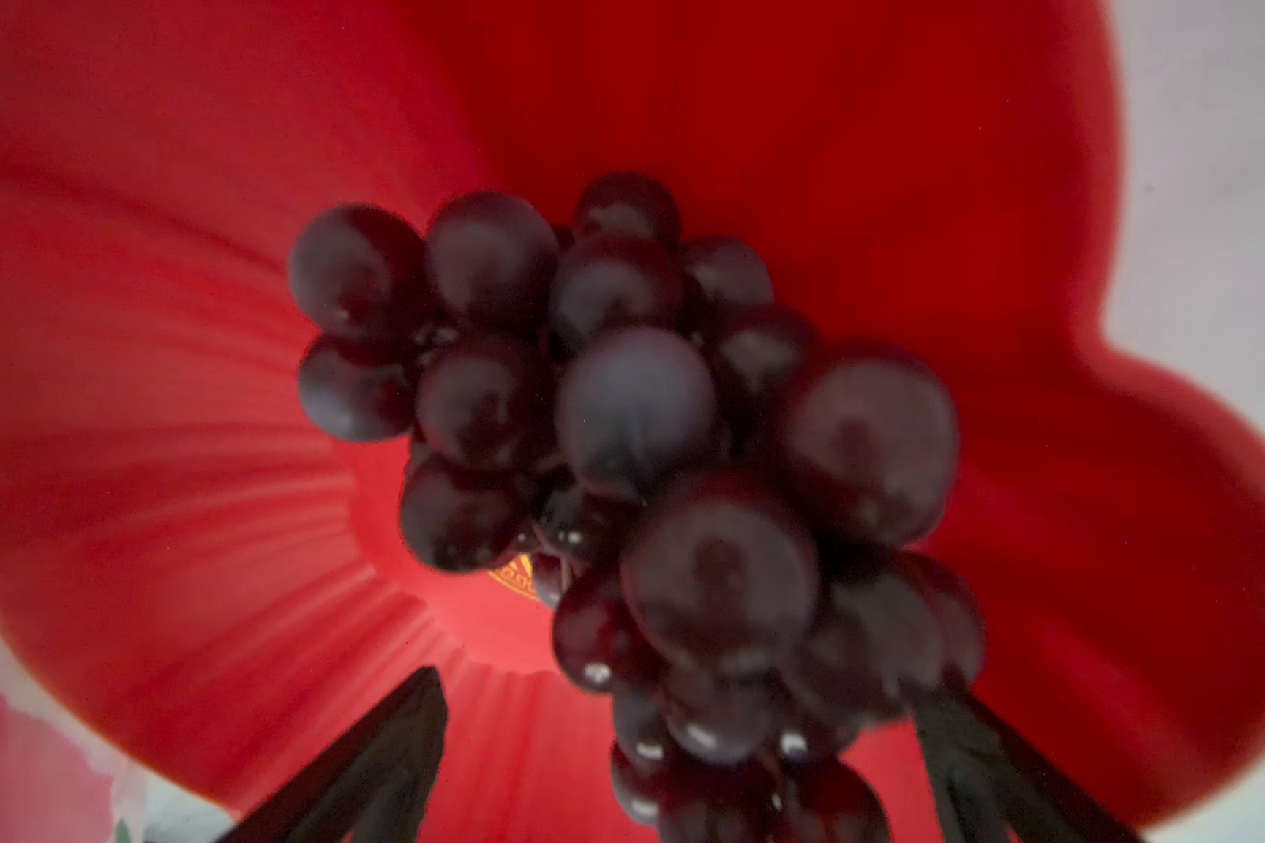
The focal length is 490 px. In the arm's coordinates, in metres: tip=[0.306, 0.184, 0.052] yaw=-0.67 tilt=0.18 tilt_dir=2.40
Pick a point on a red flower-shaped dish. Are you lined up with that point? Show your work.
Red flower-shaped dish: at (130, 144)
Where the gripper would land: (681, 702)
Gap right in the image: about -0.096 m
Gap up in the image: about 0.090 m
Image right, in the arm's axes = (cos(yaw), sin(yaw)) = (cos(-0.67), sin(-0.67)) = (0.784, -0.621)
Image up, in the arm's axes = (-sin(yaw), cos(yaw)) = (0.621, 0.784)
Move = gap right * image right + gap up * image up = -0.096 * (0.784, -0.621) + 0.090 * (0.621, 0.784) = (-0.019, 0.130) m
Goal = tip + move = (0.306, 0.184) + (-0.019, 0.130) = (0.287, 0.314) m
Distance to move = sqrt((-0.019)^2 + 0.130^2) = 0.131 m
Lined up (within 0.02 m)? 0.131 >= 0.02, so no
